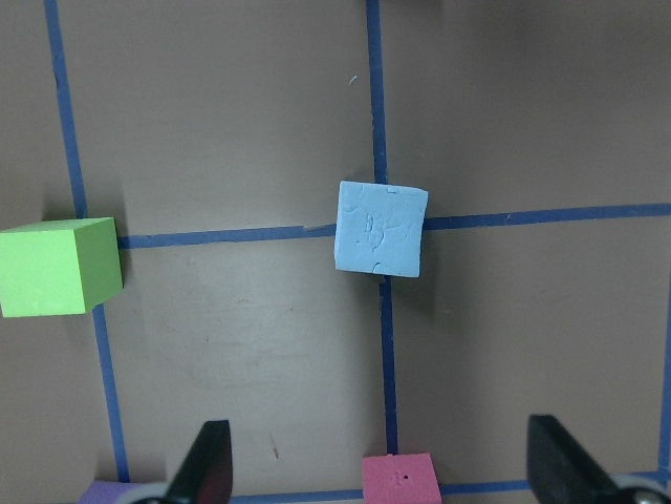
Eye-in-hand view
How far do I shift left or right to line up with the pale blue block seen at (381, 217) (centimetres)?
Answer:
right by 1.5
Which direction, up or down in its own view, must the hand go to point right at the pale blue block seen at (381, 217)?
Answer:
up
